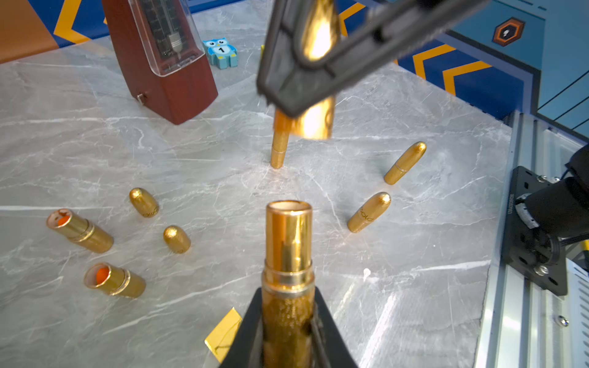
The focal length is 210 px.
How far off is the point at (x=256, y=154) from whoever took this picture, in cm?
I'd say 29.9 centimeters.
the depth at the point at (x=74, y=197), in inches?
Depth: 9.0 inches.
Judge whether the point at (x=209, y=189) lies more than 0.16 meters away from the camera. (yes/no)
Yes
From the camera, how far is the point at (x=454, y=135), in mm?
Looks like 395 millimeters.
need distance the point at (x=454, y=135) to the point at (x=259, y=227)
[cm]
The distance is about 40.6 centimeters.
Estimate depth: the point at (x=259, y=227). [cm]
Roughly 24.3 centimeters from the viewpoint.
